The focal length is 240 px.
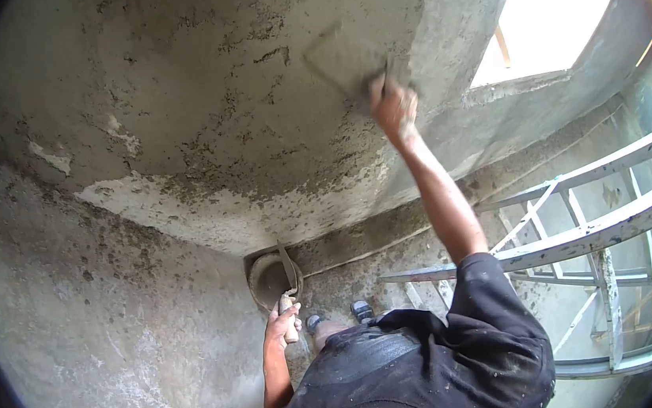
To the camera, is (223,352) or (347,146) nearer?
(347,146)

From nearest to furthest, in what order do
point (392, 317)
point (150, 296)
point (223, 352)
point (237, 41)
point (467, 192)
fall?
point (237, 41), point (392, 317), point (150, 296), point (223, 352), point (467, 192)

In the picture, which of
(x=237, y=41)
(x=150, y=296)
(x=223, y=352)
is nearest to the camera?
(x=237, y=41)

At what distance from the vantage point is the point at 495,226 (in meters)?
1.425

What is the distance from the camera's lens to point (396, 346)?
298 millimetres

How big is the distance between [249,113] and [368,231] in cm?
116.1

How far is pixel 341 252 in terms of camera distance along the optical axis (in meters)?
1.387

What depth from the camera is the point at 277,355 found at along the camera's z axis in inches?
18.48

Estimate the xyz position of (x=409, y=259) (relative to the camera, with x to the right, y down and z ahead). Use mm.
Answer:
(519, 351, 1440)

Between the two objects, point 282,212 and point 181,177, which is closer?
point 181,177

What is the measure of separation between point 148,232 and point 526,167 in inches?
87.60

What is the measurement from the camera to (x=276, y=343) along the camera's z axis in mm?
491

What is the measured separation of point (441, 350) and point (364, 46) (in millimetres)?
426

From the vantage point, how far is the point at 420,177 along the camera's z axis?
395 millimetres

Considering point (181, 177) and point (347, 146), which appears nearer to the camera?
point (181, 177)

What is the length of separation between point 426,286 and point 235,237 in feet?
3.706

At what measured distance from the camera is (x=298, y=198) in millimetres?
799

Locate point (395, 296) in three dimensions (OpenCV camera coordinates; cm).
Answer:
(42.4, 57.5, 139.1)

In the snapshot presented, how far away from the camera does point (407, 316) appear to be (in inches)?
16.22

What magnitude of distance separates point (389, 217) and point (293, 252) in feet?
1.993

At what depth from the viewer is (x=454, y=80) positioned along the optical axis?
1.535ft

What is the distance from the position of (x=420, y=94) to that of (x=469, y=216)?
0.292m

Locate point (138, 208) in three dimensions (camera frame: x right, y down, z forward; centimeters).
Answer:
(-48.3, 2.0, 49.2)
